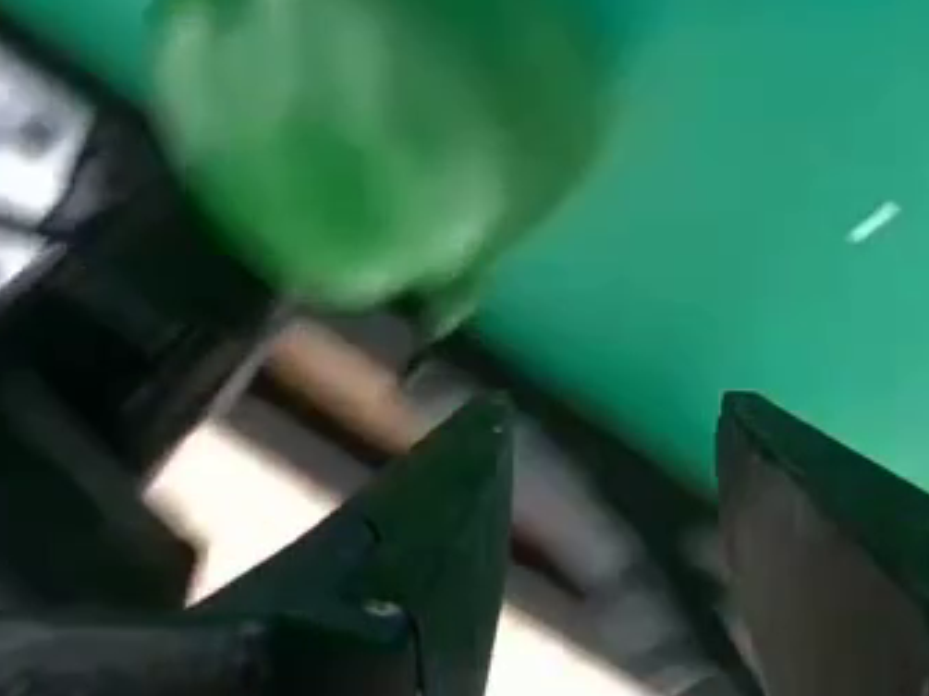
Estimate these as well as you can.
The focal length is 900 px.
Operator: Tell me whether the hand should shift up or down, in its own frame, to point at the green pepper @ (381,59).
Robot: Up.
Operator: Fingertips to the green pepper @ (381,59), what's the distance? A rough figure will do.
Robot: 10 centimetres.
